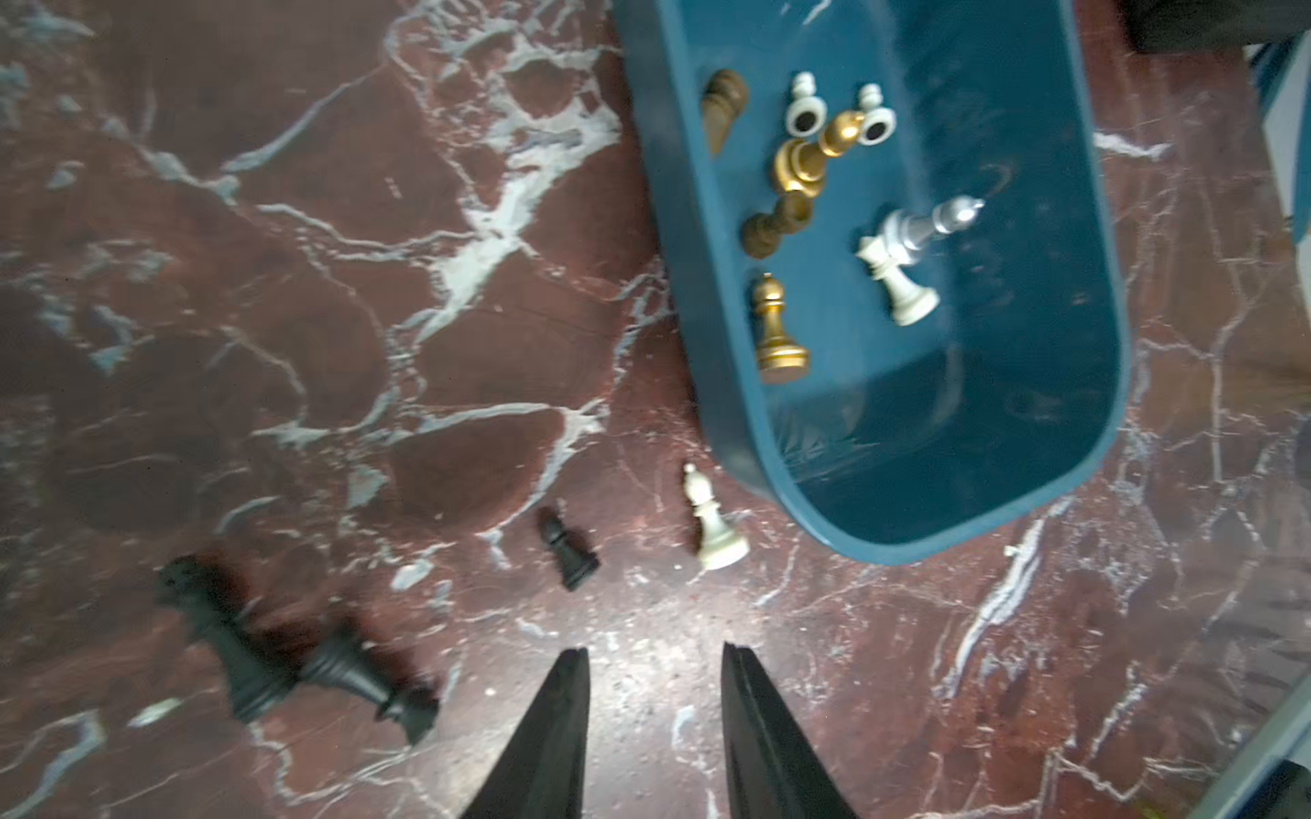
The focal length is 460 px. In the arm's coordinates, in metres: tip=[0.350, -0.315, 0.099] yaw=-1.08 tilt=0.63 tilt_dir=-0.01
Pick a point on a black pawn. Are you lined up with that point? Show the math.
Black pawn: pixel (339, 667)
Going straight down, the gripper lands at: (588, 574)
Offset right in the picture ~ -0.074 m
Offset up in the picture ~ -0.018 m
Picture right, in the arm's axes = (cos(yaw), sin(yaw)) = (cos(-1.08), sin(-1.08)) = (0.471, -0.882)
Picture up, in the arm's axes = (-sin(yaw), cos(yaw)) = (0.882, 0.471)
Move = offset right * picture right + offset up * picture up = -0.074 * (0.471, -0.882) + (-0.018) * (0.882, 0.471) = (-0.051, 0.057) m
Goal = tip + move = (0.350, -0.315) + (-0.051, 0.057) = (0.299, -0.258) m
Distance to move = sqrt((-0.051)**2 + 0.057**2) = 0.076 m
Lined up (within 0.02 m)? 0.076 >= 0.02, so no
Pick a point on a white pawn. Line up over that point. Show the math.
White pawn: pixel (726, 547)
Going straight down, the gripper lands at: (588, 574)
Offset right in the picture ~ 0.051 m
Offset up in the picture ~ 0.006 m
Picture right, in the arm's axes = (cos(yaw), sin(yaw)) = (cos(-1.08), sin(-1.08)) = (0.471, -0.882)
Picture up, in the arm's axes = (-sin(yaw), cos(yaw)) = (0.882, 0.471)
Move = offset right * picture right + offset up * picture up = 0.051 * (0.471, -0.882) + 0.006 * (0.882, 0.471) = (0.029, -0.042) m
Goal = tip + move = (0.350, -0.315) + (0.029, -0.042) = (0.379, -0.357) m
Distance to move = sqrt(0.029**2 + (-0.042)**2) = 0.051 m
Already lined up (within 0.02 m)? 0.051 >= 0.02, so no
